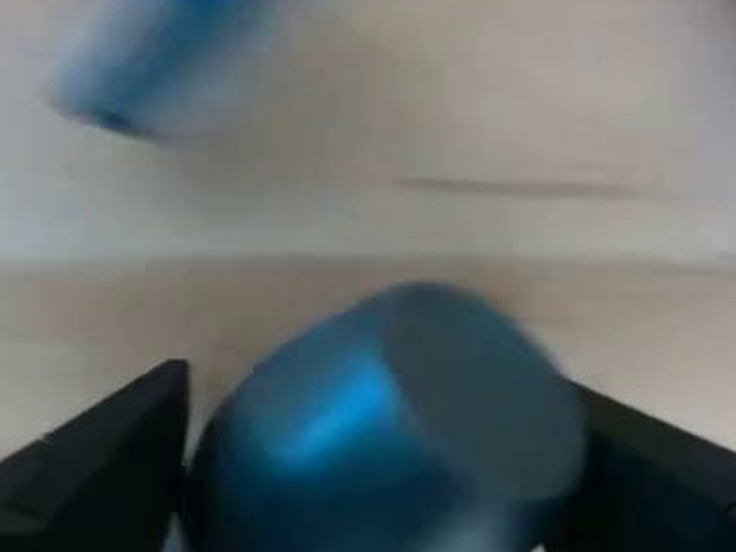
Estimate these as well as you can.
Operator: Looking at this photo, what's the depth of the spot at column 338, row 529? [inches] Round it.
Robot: 3 in, roughly.
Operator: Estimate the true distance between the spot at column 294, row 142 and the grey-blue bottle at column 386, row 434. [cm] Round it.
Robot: Just about 4 cm.
